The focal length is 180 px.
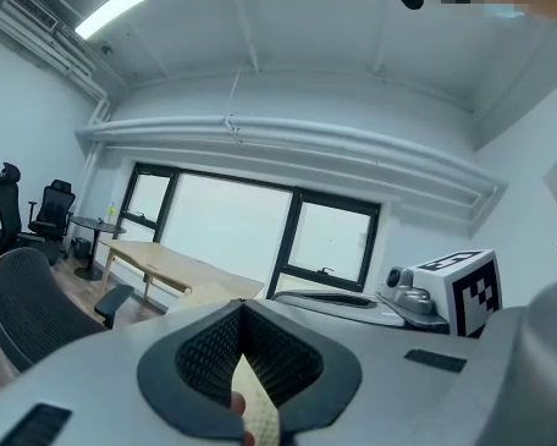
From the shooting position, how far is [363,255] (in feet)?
7.150

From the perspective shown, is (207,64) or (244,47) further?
(207,64)

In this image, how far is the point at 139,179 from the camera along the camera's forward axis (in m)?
2.621

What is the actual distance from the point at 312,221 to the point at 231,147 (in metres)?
1.358

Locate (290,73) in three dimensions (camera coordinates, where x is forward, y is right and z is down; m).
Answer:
(2.077, 0.238, -1.978)

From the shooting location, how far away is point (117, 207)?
95.25 inches

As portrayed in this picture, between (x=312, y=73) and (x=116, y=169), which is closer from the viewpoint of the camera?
(x=312, y=73)

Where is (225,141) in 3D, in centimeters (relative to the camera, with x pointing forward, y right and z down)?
(188.2, -57.0, -92.1)

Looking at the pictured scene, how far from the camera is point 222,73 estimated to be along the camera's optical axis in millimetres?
2169

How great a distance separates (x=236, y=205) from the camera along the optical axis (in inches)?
94.04

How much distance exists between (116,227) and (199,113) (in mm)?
2183

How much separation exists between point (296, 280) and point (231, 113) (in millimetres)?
2242

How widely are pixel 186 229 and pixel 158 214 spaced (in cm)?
55.0

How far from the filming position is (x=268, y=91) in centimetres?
206.4

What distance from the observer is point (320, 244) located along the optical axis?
2255 millimetres

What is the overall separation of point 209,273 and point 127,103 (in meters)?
3.644

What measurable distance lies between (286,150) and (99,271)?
3.270 meters

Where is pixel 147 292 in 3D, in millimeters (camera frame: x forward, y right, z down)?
(1903, -1631, 929)

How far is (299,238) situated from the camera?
2.287m

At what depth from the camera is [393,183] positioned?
1.898m

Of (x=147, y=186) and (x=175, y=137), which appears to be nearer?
(x=175, y=137)
